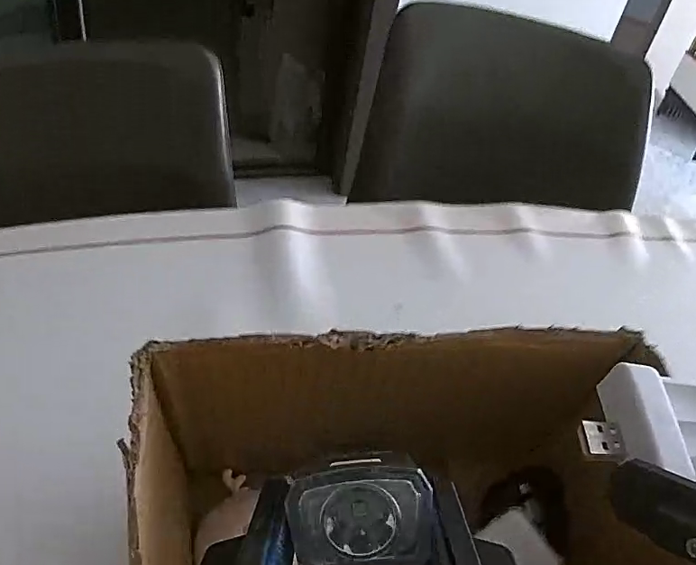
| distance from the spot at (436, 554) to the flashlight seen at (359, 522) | 0.7 in |
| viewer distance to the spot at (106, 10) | 86.1 in |
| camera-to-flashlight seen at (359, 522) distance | 3.9 in |
